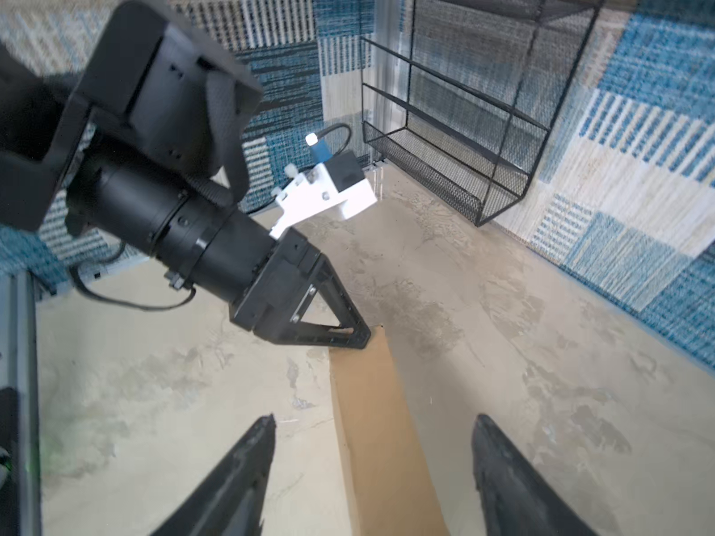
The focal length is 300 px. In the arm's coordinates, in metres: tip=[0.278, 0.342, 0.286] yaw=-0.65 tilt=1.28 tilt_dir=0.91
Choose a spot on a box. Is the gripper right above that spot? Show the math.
Box: pixel (367, 418)
Going straight down, the gripper lands at: (361, 511)
Gap right in the picture ≈ 0.002 m
Gap up in the picture ≈ 0.048 m
Picture right, in the arm's axes = (cos(yaw), sin(yaw)) = (cos(-0.65), sin(-0.65)) = (0.796, -0.605)
Picture up, in the arm's axes = (-sin(yaw), cos(yaw)) = (0.605, 0.796)
Move = gap right × picture right + gap up × picture up = 0.002 × (0.796, -0.605) + 0.048 × (0.605, 0.796) = (0.031, 0.037) m
Target = tip + move = (0.278, 0.342) + (0.031, 0.037) = (0.309, 0.379) m
Distance to move = √(0.031² + 0.037²) = 0.048 m
Lined up (within 0.02 m)? 0.048 ≥ 0.02, so no
